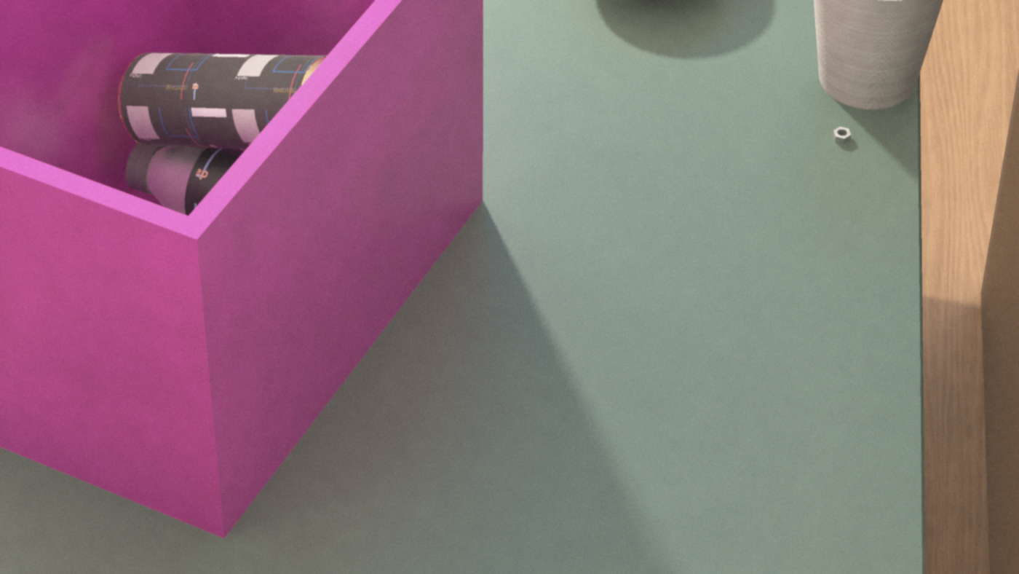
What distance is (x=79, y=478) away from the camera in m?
1.593

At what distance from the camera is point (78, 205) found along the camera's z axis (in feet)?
4.713

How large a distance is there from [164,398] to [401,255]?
209 mm

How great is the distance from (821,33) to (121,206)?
54.3cm

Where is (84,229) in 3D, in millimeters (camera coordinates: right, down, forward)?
(-210, -28, 1447)

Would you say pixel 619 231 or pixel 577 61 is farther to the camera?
pixel 577 61

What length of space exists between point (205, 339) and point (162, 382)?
54 millimetres

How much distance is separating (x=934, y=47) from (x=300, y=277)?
1498 millimetres

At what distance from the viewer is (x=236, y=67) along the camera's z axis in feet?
5.339

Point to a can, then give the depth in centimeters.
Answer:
(207, 96), 162.9 centimeters

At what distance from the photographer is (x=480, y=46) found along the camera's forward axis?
166.7 cm

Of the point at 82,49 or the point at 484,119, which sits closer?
the point at 82,49

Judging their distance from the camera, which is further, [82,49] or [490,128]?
[490,128]

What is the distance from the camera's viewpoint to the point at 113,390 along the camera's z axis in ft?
4.999

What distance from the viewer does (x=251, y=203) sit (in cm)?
145.4

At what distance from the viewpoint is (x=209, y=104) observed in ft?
5.343

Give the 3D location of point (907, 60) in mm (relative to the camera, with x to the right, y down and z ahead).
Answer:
(243, -138, 1789)

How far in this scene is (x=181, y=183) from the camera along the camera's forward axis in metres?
1.671
